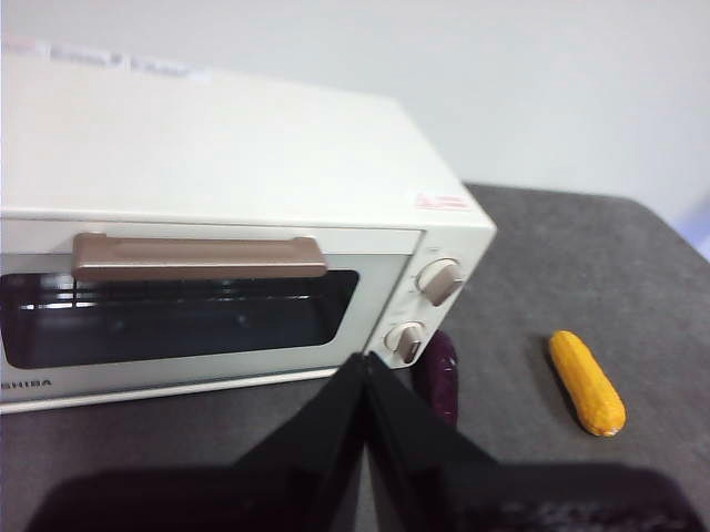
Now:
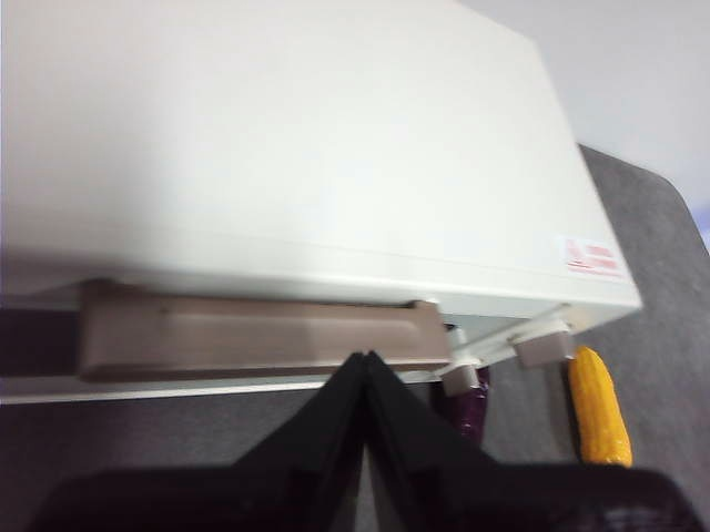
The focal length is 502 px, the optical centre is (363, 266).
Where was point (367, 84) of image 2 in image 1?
[251, 133]
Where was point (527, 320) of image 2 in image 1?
[411, 257]
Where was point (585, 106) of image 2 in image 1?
[513, 155]
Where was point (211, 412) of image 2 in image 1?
[215, 414]
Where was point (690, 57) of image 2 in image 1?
[577, 89]
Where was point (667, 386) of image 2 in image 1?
[670, 358]
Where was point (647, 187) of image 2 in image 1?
[609, 207]
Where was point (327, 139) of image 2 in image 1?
[220, 158]
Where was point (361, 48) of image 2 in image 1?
[247, 117]
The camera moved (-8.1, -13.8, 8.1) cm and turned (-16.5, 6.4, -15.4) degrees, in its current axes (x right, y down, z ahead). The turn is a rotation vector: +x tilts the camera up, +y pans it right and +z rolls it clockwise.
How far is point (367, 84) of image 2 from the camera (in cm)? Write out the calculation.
Same point in image 1: (251, 133)
Lens distortion: small
Without the rotation = (251, 133) rotated by (16.5, -6.4, 15.4) degrees = (239, -85)
Disparity in y = -85 − 84 = -169 px
Pixels from centre = -85 − 266 = -351 px
Depth = (focal length × move down − pixels from centre × move ahead) / disparity = (502 × (-13.8) − (-351) × 8.1) / (-169) = (-6927.6 − (-2843.1)) / (-169) = -4084.5 / (-169) = 24.2 cm
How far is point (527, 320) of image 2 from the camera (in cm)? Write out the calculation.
Same point in image 1: (411, 257)
Lens distortion: small
Without the rotation = (411, 257) rotated by (16.5, -6.4, 15.4) degrees = (377, 116)
Disparity in y = 116 − 320 = -204 px
Pixels from centre = 116 − 266 = -150 px
Depth = (focal length × move down − pixels from centre × move ahead) / disparity = (502 × (-13.8) − (-150) × 8.1) / (-204) = (-6927.6 − (-1215)) / (-204) = -5712.6 / (-204) = 28.0 cm
